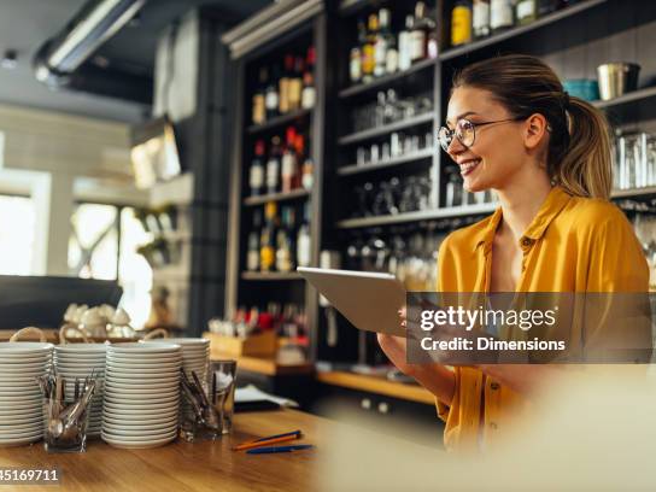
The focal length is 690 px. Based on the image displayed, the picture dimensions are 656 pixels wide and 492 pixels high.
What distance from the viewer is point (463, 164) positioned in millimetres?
1303

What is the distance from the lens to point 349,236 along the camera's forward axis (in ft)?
11.1

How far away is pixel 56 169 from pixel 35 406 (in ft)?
21.1

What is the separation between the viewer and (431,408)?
238cm

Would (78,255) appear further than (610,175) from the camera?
Yes

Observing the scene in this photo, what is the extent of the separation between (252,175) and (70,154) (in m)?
3.98

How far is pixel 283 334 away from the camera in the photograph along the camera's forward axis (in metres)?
3.78

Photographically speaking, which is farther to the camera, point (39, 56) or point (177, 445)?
point (39, 56)

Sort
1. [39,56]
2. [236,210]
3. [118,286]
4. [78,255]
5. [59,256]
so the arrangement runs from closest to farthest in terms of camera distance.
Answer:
[118,286] → [236,210] → [39,56] → [59,256] → [78,255]

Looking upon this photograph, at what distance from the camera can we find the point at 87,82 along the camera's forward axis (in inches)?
218

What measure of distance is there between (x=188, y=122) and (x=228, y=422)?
374cm

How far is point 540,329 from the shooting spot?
1137mm

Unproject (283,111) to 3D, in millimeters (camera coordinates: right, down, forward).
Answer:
(-239, -732, 3741)

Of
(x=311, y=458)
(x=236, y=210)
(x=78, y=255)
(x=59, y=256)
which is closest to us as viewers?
(x=311, y=458)

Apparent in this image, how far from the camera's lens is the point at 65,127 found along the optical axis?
23.5 ft

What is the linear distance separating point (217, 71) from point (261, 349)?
2295 mm

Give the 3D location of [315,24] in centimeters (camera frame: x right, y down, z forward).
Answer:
(-6, -110, 341)

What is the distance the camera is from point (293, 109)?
3682 millimetres

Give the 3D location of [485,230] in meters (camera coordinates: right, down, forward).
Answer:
(0.32, -0.03, 1.39)

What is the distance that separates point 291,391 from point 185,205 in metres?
2.07

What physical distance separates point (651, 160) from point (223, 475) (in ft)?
5.43

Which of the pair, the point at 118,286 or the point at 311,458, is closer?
the point at 311,458

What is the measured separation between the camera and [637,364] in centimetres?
106
